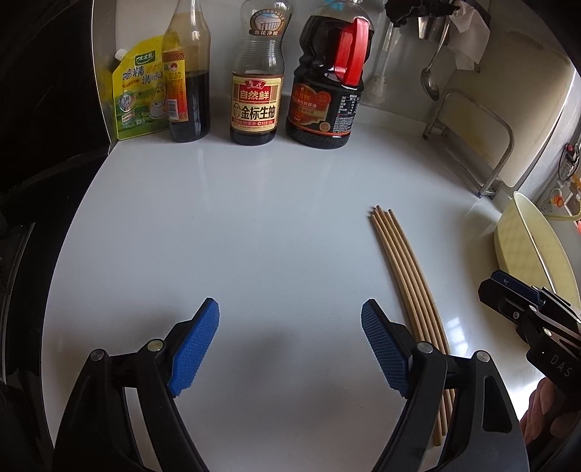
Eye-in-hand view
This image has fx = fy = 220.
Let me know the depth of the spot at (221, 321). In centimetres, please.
14.3 cm or so.
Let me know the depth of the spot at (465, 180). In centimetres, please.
35.3 cm or so.
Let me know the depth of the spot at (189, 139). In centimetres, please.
26.8 cm or so.
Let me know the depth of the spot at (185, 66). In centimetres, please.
18.0 cm or so.
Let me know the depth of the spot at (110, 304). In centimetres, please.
13.0 cm or so.
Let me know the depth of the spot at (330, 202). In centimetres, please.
23.0 cm or so.
